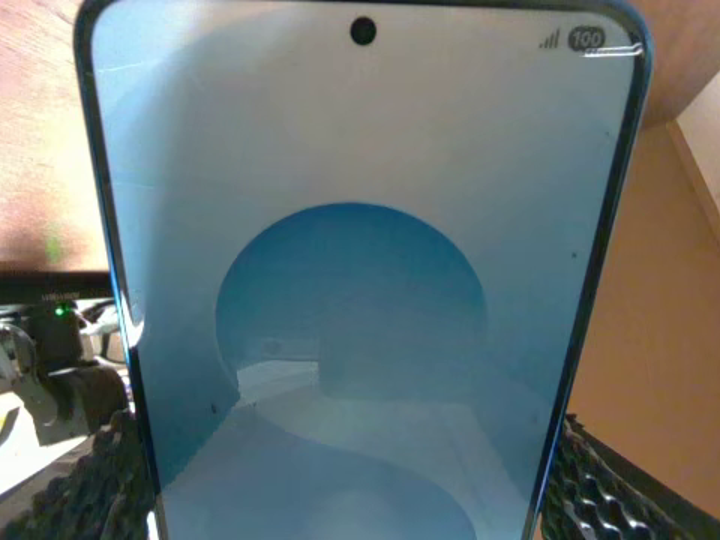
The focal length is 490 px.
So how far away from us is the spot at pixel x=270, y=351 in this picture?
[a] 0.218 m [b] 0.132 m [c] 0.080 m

c

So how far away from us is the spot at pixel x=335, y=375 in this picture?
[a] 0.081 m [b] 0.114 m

a

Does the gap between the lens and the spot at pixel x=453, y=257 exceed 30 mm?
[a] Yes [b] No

a

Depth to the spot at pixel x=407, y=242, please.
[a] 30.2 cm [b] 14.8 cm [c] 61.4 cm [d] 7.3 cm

d

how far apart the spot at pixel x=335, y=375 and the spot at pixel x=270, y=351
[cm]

1.1 cm

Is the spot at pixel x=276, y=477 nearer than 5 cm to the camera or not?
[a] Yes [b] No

b

